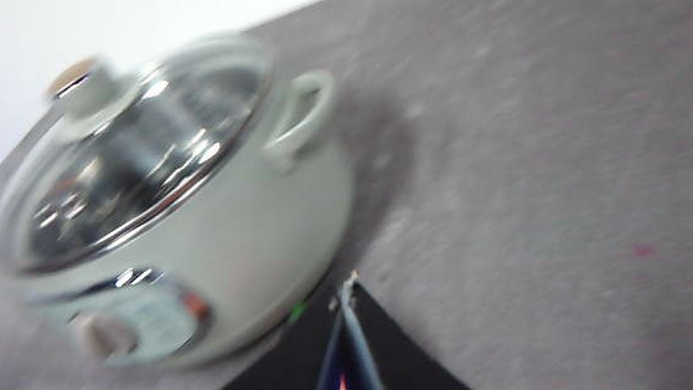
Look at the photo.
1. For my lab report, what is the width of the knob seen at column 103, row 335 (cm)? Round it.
Around 4 centimetres, I'd say.
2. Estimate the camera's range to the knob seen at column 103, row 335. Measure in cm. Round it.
It's about 33 centimetres away.
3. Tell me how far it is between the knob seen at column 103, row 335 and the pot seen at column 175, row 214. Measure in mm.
Close to 92 millimetres.
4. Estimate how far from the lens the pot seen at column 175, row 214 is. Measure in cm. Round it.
31 centimetres.
